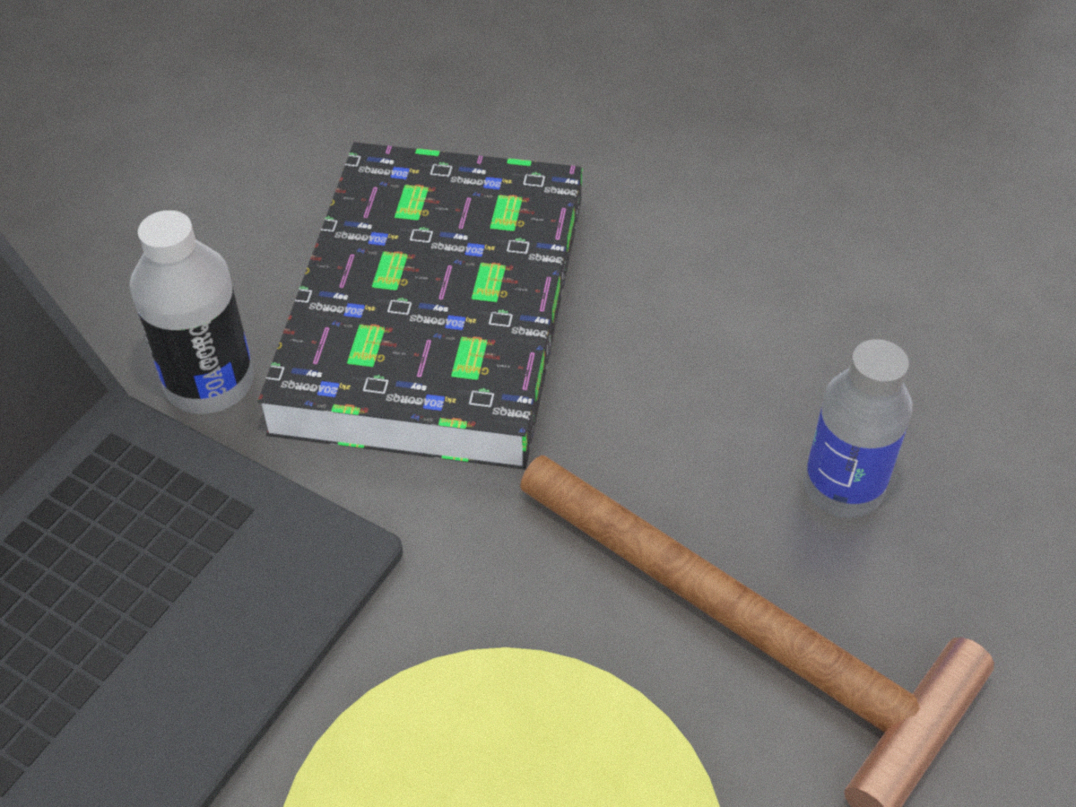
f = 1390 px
[INFO] true width of the bottle at x=190, y=316: 2.2 inches
[INFO] the book - width: 6.6 inches
[INFO] true distance the hammer at x=787, y=639 to the book at x=428, y=307: 12.3 inches
[INFO] the book vs the hammer nearer: The hammer
